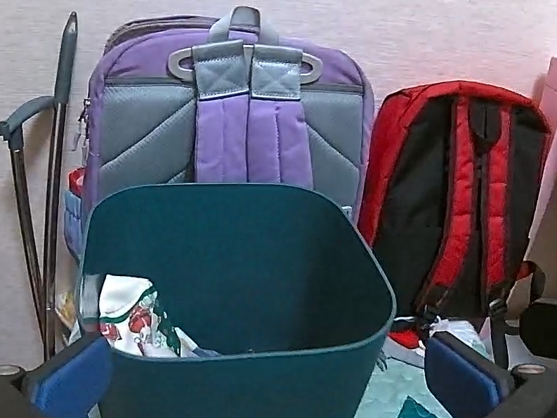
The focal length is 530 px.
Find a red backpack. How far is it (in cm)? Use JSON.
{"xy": [456, 154], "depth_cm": 68.8}
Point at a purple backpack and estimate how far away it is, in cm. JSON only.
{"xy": [187, 98], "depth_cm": 51.2}
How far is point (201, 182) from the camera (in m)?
0.523
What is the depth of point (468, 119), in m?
0.681
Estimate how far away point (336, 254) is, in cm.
47.8
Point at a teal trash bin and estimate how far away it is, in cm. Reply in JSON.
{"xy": [265, 275], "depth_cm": 54.2}
